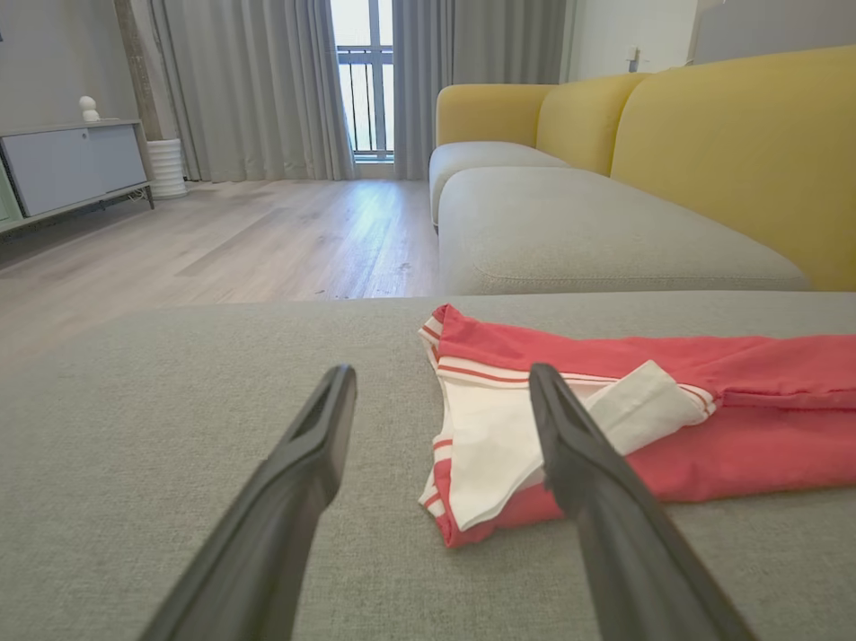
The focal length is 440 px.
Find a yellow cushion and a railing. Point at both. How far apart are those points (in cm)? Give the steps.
Yellow cushion: pixel (837, 149), depth ≈ 65.8 cm
Railing: pixel (362, 59), depth ≈ 333.8 cm
Gap in the image plane ≈ 224.6 cm
Depth gap = 333.8 − 65.8 = 268.0 cm
Distance = √(gap in the image plane² + depth gap²) = √(224.6² + 268.0²) = 349.7 cm
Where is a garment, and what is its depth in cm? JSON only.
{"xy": [833, 411], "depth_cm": 25.2}
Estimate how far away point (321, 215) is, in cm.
244.4
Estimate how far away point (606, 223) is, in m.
0.77
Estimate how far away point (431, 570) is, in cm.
18.9
